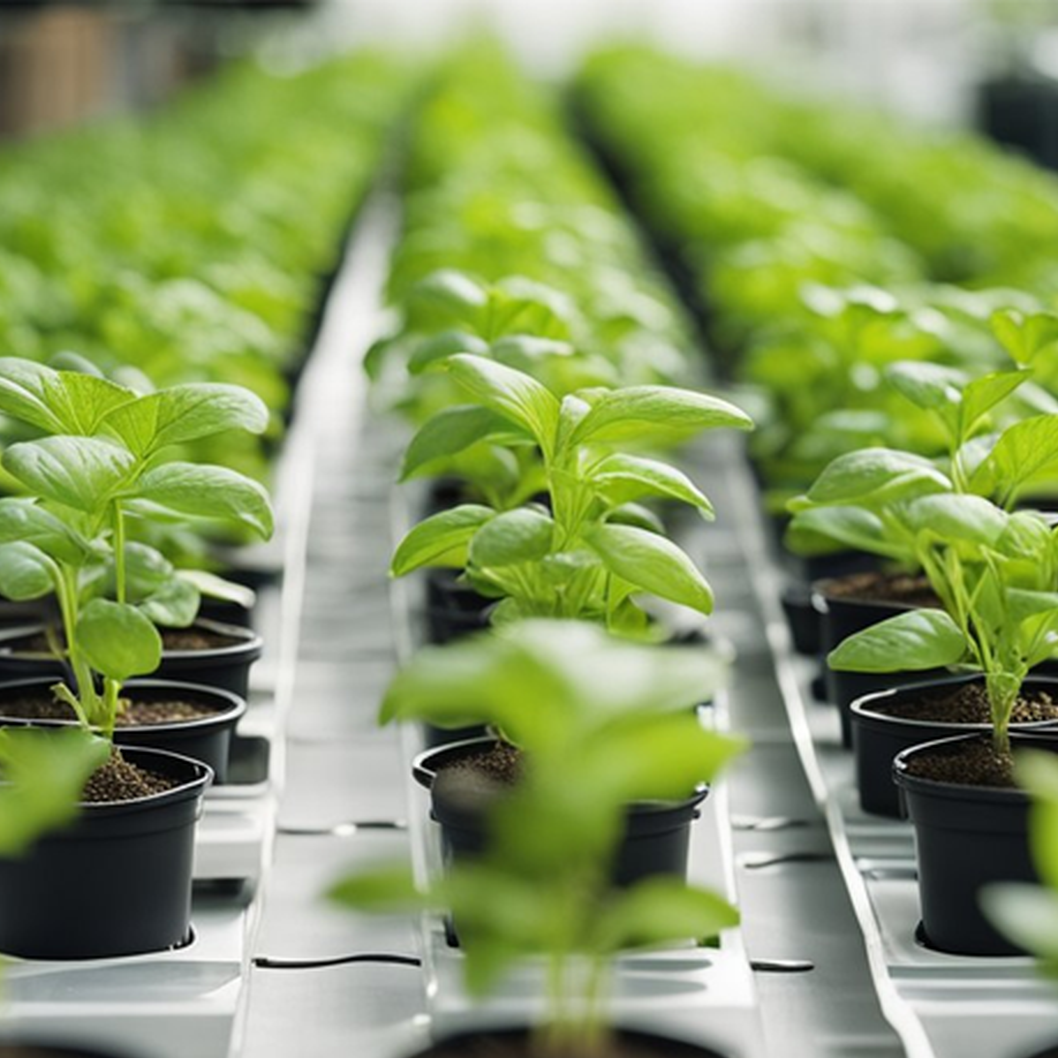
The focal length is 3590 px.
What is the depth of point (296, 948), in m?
1.240
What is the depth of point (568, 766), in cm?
86.8
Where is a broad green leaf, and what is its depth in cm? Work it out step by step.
Position in the image: (902, 646)
Edges: (826, 658), (962, 635)
Apparent size = √((962 - 826)² + (658 - 635)²) = 138 px
True size ≈ 4.7 cm
Depth = focal length × true size / apparent size = 3590 × 4.7 / 138 = 122.3 cm
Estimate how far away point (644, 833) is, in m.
1.168
